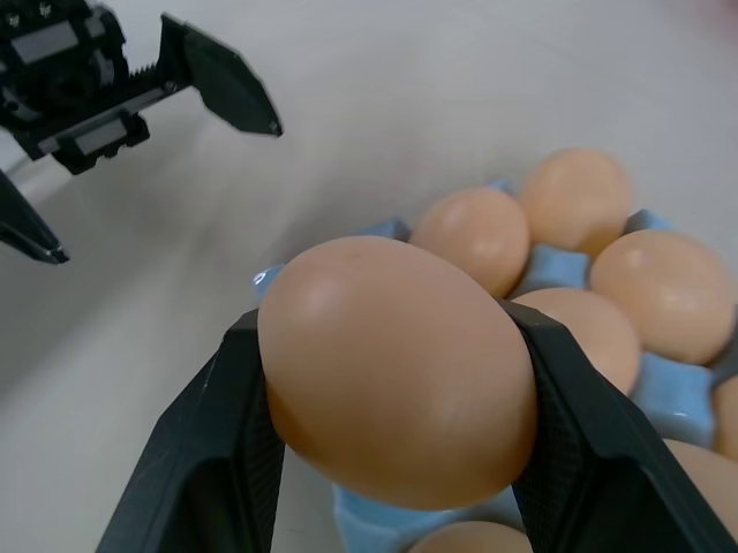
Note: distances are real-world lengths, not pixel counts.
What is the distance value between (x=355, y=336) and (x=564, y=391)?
0.098ft

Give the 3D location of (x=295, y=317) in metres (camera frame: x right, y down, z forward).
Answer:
(-0.010, 0.006, 0.069)

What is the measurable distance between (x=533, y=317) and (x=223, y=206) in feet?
0.615

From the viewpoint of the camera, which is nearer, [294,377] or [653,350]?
[294,377]

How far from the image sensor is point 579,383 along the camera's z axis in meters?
0.064

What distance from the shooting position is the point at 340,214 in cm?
22.5

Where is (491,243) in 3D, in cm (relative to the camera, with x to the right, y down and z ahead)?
(4.3, -1.1, 15.4)

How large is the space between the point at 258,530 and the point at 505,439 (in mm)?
38

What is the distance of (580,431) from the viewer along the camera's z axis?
57 mm

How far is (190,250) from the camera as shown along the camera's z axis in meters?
0.220

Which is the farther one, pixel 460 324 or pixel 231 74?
pixel 231 74

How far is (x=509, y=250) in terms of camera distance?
155 mm

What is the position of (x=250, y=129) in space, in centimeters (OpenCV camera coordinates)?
(-4.7, -6.1, 19.0)

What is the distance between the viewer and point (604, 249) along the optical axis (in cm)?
16.1

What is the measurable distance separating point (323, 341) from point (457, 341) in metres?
0.019

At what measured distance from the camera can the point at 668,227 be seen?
17.6 centimetres

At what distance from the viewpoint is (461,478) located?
2.46 inches

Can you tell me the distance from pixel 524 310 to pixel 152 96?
174 millimetres

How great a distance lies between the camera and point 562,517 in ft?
0.201

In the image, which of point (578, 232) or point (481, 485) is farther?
point (578, 232)
